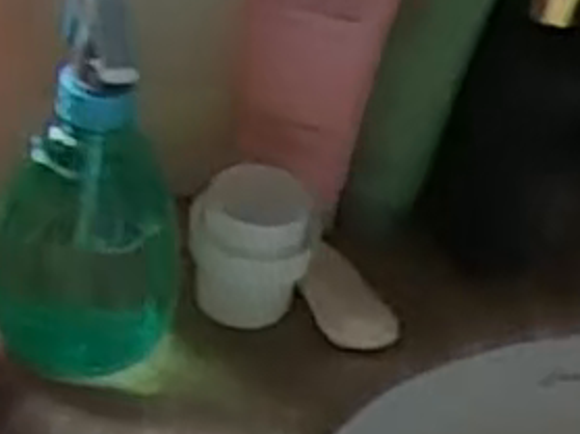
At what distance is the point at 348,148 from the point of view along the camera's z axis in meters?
0.687

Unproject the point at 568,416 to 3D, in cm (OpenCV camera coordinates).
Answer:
(14.8, 10.7, 73.9)

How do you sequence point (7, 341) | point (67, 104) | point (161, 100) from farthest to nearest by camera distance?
point (161, 100) > point (7, 341) > point (67, 104)

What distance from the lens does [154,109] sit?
0.714 metres

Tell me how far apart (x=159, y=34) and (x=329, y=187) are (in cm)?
11.7

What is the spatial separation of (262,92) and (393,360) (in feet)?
0.471

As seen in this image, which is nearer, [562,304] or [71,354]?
[71,354]

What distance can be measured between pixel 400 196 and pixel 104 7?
22.4 centimetres

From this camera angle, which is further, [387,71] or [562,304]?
[562,304]

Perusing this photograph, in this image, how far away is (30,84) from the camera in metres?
0.665

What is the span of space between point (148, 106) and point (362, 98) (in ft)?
0.378

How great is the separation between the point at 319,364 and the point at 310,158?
10.9 centimetres

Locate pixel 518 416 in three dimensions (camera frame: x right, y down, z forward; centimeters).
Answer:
(12.2, 10.7, 73.9)

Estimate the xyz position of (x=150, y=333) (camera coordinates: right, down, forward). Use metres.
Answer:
(-0.064, 0.054, 0.628)

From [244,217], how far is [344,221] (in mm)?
104

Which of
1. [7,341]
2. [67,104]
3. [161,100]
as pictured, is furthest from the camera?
[161,100]

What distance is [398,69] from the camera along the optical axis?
656 mm

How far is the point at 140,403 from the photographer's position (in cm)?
60.6

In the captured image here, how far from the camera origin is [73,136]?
56.3 cm

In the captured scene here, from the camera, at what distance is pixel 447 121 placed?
0.679 metres

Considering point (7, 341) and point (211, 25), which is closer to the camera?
point (7, 341)

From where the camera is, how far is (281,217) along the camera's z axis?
0.619 meters

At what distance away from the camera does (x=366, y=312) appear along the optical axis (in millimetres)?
657
